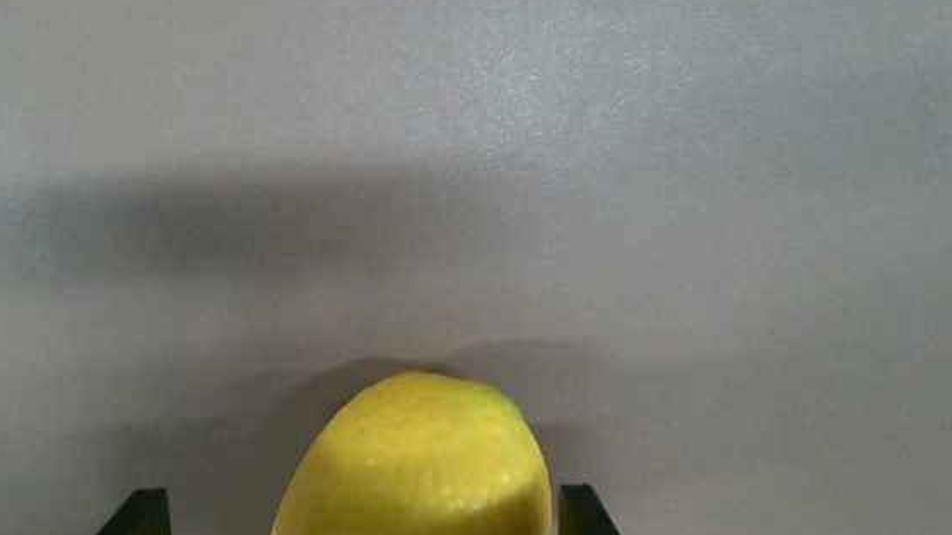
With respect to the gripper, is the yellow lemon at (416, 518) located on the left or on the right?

Right, that's it.

